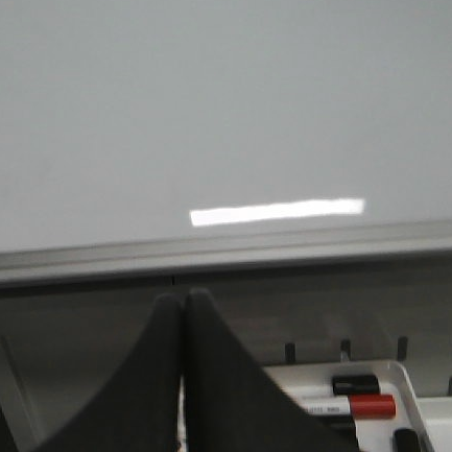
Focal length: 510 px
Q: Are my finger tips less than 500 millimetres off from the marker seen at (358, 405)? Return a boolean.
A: true
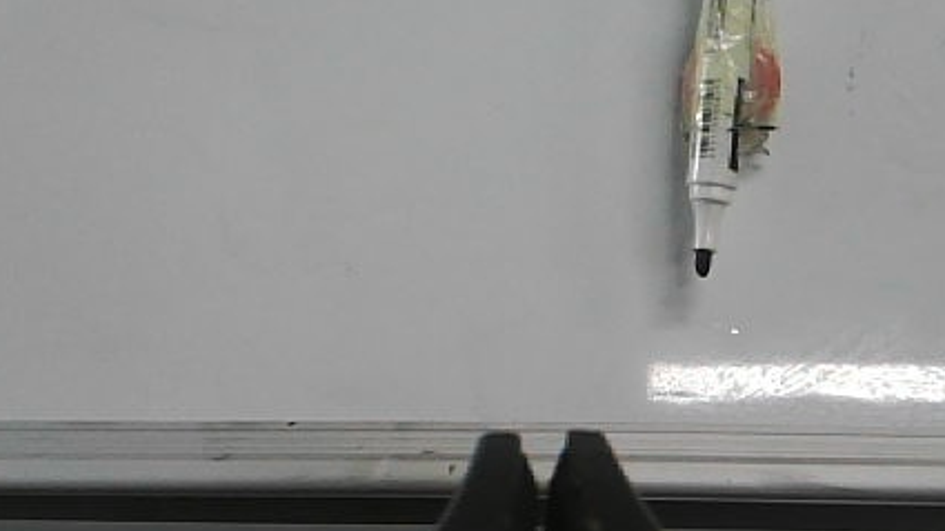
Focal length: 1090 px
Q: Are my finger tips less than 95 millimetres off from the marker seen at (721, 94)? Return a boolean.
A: false
